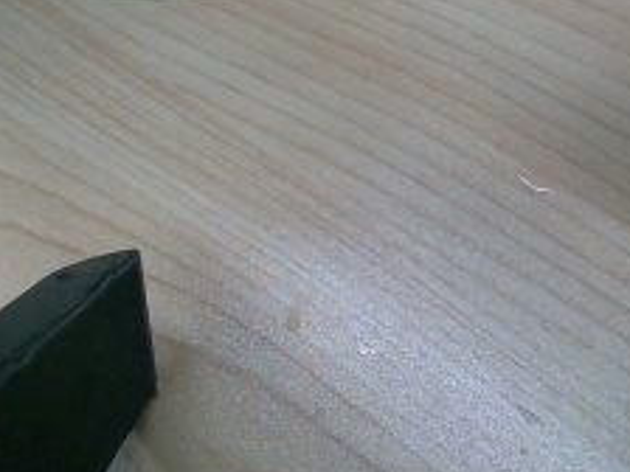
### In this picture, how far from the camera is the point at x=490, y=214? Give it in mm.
108 mm.

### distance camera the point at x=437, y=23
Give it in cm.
Close to 13.0 cm.

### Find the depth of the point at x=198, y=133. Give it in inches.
Maybe 4.9 in.

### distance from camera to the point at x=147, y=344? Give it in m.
It's about 0.088 m away.

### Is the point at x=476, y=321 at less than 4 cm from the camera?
no

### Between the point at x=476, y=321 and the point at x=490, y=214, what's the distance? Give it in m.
Approximately 0.021 m.

